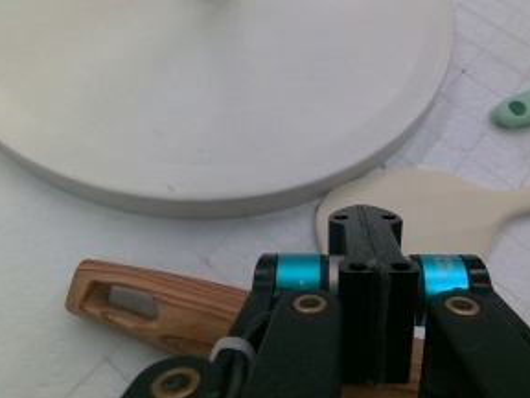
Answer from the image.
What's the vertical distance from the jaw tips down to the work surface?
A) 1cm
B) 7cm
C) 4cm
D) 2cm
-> D)
